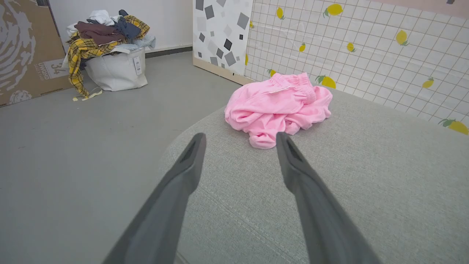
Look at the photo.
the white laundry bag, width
Something like 8.5 inches.
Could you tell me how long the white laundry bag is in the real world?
Roughly 13.2 inches at its longest.
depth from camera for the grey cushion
10.9 inches.
